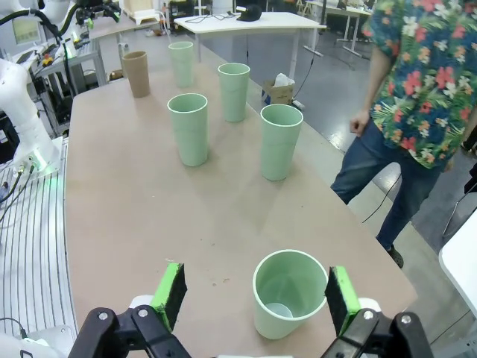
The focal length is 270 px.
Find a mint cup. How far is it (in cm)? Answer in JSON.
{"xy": [188, 142], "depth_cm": 59.3}
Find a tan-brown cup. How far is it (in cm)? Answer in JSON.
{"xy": [135, 60], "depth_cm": 79.2}
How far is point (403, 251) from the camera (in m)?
1.478
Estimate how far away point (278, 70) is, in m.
3.193
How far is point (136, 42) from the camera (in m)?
4.248
